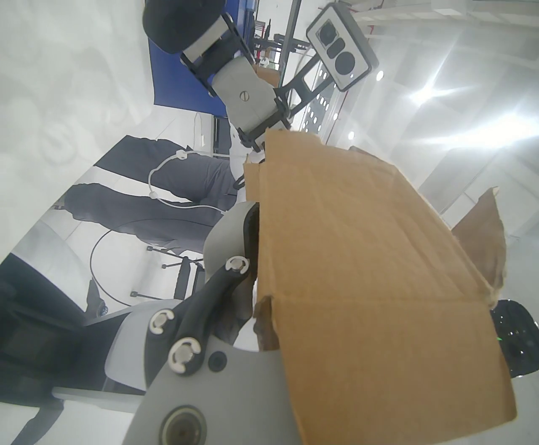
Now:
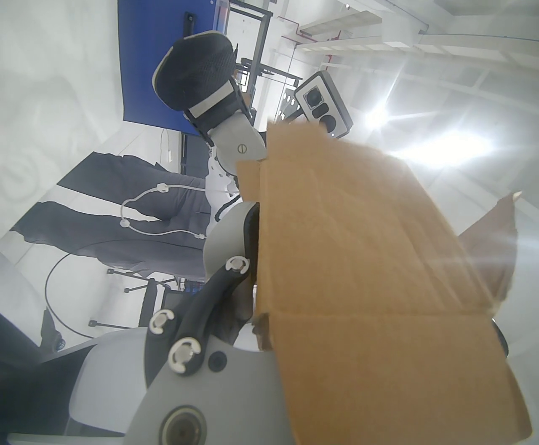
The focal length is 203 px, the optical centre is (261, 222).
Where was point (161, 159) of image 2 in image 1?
[194, 143]
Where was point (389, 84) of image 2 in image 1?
[440, 57]
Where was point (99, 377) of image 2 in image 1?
[132, 341]
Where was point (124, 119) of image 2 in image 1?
[156, 102]
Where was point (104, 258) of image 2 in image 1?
[141, 235]
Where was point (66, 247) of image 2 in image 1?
[108, 224]
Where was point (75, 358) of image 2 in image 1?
[113, 323]
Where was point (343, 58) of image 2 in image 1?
[387, 28]
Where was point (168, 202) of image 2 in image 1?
[198, 184]
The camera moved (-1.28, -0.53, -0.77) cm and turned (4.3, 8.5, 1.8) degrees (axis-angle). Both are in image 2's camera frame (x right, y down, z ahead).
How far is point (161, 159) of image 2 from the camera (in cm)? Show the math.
In image 1: (194, 143)
Lens distortion: small
Without the rotation = (194, 143) rotated by (-4.3, -8.5, -1.8) degrees = (159, 158)
Disparity in x = 159 - 161 = -2 px, too small to triangulate
Depth by eye: about 293.9 cm
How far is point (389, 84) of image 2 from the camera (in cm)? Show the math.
In image 1: (440, 57)
Lens distortion: too large to triangulate
Depth by eye: about 466.3 cm
